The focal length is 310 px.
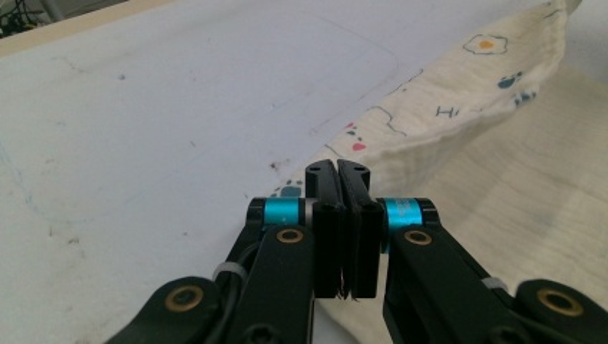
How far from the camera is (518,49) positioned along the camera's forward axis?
208mm

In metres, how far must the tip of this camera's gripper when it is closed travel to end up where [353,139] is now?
0.069

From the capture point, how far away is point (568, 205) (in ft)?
0.615

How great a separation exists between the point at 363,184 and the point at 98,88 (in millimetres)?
242

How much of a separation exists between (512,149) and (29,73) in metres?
0.374

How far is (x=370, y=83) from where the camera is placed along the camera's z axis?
25.6 centimetres

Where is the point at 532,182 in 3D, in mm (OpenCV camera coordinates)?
(146, 7, 198)

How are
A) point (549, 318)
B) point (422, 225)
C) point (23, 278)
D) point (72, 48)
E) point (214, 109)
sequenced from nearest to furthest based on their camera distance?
point (549, 318) < point (422, 225) < point (23, 278) < point (214, 109) < point (72, 48)

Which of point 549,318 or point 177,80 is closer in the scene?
point 549,318

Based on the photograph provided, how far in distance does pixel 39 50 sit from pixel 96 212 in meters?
0.199

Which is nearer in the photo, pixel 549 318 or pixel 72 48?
pixel 549 318

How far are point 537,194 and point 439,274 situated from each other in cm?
17.8

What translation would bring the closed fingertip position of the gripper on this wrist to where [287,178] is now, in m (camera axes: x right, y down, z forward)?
(-0.020, -0.004, 0.079)

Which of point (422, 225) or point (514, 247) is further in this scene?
point (514, 247)

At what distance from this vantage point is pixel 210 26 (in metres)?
0.305

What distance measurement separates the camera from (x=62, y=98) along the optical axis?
23.3cm

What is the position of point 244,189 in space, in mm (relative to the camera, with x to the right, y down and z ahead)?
(-36, 11, 186)

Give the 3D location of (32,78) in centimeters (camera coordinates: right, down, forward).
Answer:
(-21.7, -7.5, 24.6)

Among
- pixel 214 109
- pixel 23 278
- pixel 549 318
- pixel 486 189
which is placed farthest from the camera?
pixel 214 109

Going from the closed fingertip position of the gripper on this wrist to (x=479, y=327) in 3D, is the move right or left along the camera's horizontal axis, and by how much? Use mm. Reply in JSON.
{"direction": "right", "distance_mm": 18}

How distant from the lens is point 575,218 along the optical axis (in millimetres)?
183

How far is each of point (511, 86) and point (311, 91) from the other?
0.441 ft

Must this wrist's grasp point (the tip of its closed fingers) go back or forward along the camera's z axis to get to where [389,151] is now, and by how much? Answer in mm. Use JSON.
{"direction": "forward", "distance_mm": 47}

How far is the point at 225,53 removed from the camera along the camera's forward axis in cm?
27.6

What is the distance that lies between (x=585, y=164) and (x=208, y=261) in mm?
250

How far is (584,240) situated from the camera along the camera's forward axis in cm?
17.4

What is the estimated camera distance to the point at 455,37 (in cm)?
30.7
